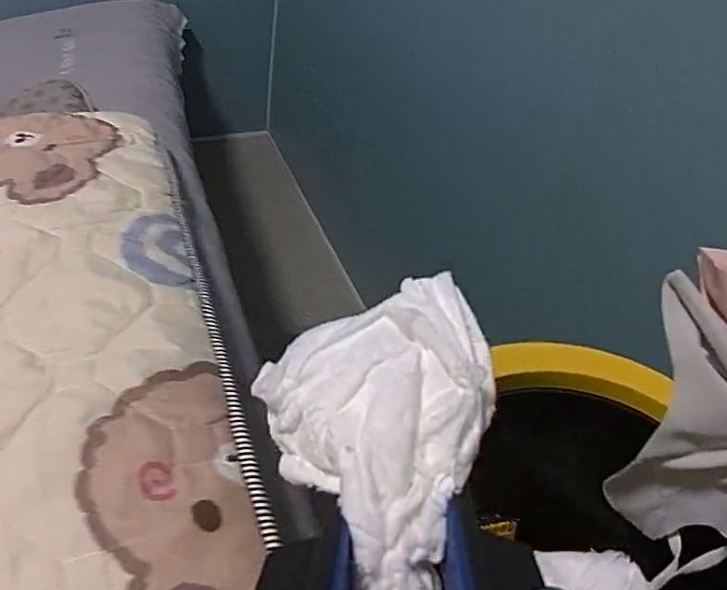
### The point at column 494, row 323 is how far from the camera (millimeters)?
Roughly 723mm.

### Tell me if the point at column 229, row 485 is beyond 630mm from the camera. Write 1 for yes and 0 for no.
0

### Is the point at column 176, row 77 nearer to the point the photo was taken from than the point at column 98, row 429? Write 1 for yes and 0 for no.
0

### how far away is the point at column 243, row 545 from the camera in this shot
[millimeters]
The depth is 251mm.

